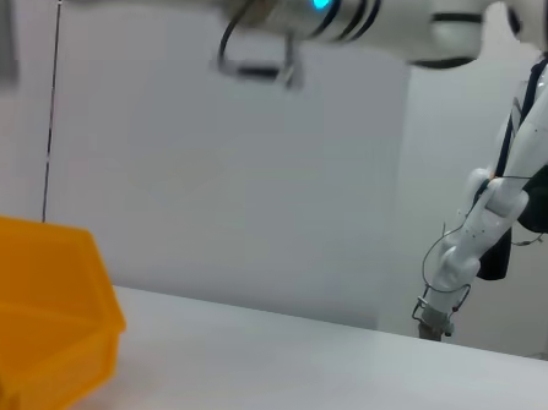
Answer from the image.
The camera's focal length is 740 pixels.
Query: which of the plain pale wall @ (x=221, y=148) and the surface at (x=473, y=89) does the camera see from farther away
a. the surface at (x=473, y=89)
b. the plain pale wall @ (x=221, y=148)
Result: a
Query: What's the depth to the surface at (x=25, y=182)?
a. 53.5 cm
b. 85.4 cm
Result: b
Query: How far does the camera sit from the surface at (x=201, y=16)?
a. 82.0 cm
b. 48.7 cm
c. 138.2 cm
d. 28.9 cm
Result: a
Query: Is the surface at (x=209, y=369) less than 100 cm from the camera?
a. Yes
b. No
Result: a
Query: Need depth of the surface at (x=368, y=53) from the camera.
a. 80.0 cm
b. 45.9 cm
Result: a
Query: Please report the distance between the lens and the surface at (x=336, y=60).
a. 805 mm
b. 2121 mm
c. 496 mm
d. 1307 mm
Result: a
